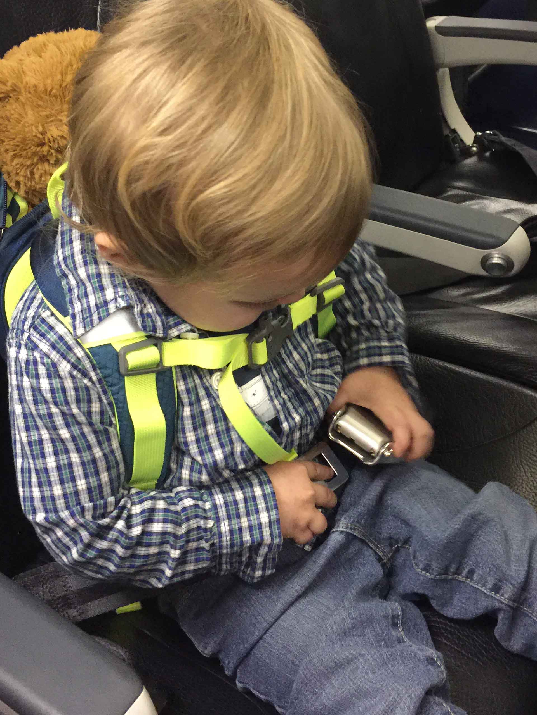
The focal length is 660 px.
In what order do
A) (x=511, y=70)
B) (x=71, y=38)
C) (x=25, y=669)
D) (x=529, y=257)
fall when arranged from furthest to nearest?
1. (x=511, y=70)
2. (x=529, y=257)
3. (x=71, y=38)
4. (x=25, y=669)

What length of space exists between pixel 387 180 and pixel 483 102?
0.67 m

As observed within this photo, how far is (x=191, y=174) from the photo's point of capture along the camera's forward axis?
446 millimetres

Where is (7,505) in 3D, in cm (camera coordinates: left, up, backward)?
(28, -16, -72)

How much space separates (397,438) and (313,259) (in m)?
0.32

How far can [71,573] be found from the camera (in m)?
0.68

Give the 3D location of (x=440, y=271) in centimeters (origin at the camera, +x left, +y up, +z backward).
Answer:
(-28, 14, -105)

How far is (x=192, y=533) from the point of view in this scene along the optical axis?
62 centimetres

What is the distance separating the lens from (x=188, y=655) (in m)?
0.69

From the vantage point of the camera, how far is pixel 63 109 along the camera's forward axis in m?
0.61

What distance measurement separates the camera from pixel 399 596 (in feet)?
2.34

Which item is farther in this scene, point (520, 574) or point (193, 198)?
point (520, 574)

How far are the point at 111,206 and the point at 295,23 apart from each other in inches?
8.2

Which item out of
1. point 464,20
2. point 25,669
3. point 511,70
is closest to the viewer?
point 25,669

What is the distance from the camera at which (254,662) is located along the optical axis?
2.11 ft

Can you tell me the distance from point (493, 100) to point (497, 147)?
0.43 meters

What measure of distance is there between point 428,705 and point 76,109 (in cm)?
58

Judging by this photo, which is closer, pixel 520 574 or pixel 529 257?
pixel 520 574

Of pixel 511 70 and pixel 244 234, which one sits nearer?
pixel 244 234

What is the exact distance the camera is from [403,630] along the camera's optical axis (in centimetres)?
65

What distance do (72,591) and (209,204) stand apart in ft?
1.47

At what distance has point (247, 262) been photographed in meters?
0.49

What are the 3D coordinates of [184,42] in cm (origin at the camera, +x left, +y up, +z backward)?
(6, 22, -46)
